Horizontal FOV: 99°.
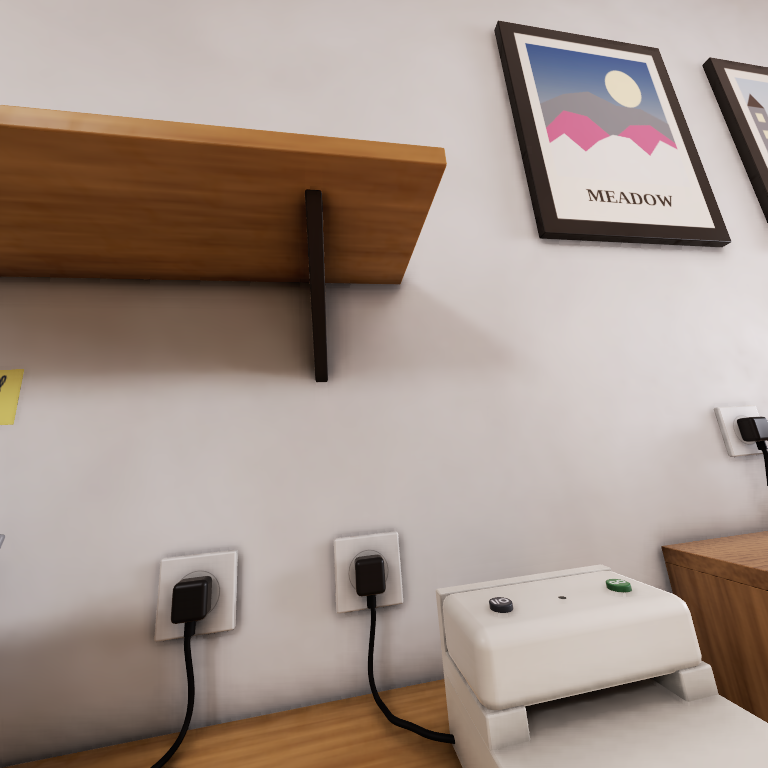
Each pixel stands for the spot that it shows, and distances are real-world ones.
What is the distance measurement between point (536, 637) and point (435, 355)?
13.93 inches

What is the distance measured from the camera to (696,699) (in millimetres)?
259

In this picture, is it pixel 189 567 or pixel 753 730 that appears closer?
pixel 753 730

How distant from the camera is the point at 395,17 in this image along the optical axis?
686 millimetres

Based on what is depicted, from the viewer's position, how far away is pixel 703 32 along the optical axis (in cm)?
86.7

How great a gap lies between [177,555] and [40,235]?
400 mm

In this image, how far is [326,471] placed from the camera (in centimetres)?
44.0

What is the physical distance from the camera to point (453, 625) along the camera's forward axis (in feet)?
0.952

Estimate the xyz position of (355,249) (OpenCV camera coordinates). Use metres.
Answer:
(-0.038, -0.179, 0.434)

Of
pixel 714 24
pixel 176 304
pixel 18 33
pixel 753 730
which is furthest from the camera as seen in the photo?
pixel 714 24

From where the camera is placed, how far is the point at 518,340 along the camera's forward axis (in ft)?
1.770

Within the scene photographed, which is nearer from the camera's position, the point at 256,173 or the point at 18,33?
the point at 256,173

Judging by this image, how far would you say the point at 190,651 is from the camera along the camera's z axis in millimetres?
350

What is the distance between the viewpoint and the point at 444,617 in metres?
0.313

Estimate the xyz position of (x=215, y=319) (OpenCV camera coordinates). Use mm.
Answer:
(-242, -93, 467)

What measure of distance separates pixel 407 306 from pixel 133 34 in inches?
26.75

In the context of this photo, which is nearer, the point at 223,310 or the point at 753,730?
the point at 753,730

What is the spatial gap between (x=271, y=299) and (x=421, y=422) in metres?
0.289

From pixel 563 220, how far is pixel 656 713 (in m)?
0.663

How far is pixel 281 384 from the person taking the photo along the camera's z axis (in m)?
0.459

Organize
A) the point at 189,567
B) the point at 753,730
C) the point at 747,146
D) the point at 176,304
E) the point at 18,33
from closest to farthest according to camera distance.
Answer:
the point at 753,730
the point at 189,567
the point at 176,304
the point at 18,33
the point at 747,146

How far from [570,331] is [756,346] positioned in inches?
15.55

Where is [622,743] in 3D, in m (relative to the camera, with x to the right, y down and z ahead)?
(0.166, 0.250, 0.226)
